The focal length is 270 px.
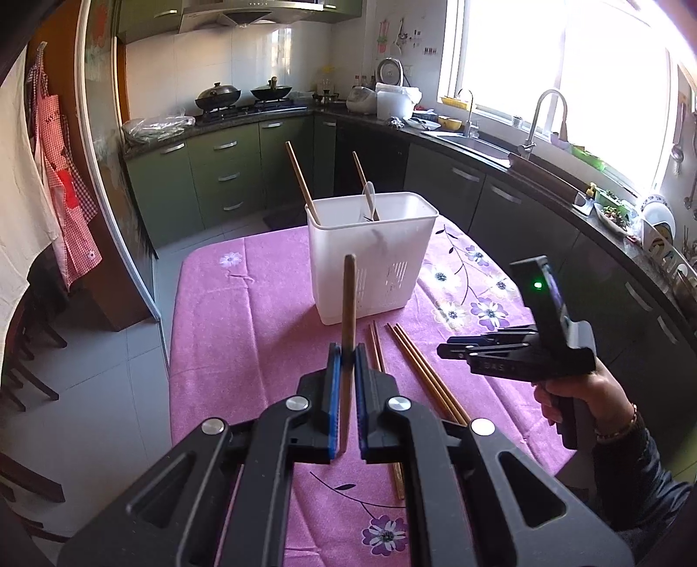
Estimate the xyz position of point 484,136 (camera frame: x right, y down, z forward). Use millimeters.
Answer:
(794, -854, 1211)

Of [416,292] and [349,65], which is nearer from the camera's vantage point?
[416,292]

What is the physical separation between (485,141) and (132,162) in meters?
2.01

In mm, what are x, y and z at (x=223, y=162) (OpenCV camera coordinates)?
(-774, -782, 1451)

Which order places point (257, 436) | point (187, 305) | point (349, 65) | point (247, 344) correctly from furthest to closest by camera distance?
point (349, 65) → point (187, 305) → point (247, 344) → point (257, 436)

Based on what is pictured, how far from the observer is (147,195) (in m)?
1.25

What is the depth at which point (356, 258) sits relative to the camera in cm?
29.0

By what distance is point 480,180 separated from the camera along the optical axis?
0.86 metres

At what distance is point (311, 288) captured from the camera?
0.41 meters

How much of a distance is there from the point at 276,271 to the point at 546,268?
0.39m

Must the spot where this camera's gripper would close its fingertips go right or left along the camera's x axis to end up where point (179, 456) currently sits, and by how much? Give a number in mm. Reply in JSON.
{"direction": "left", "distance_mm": 44}

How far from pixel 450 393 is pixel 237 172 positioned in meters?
1.75

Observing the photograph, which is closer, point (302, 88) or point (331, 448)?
point (331, 448)

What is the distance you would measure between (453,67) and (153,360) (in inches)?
94.94

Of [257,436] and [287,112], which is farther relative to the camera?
[287,112]

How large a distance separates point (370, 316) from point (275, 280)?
16.5 cm

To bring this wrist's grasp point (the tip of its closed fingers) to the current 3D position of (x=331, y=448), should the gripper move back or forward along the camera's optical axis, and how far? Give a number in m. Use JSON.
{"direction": "back", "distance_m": 0.063}

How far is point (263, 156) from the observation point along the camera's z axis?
1587 mm

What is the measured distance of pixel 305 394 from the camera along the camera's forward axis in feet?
0.30

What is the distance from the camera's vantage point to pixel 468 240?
539 mm

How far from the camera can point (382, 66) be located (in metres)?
1.33

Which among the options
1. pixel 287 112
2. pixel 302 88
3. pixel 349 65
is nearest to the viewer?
pixel 287 112

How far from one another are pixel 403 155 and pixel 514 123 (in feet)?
2.37

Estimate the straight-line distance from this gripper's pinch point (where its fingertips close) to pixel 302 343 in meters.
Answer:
0.22

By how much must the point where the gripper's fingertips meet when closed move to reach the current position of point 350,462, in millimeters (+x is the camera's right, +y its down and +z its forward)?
(6, 147, 104)

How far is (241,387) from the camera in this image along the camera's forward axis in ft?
0.94

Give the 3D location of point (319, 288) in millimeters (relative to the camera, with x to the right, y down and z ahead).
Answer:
(-30, 2, 313)
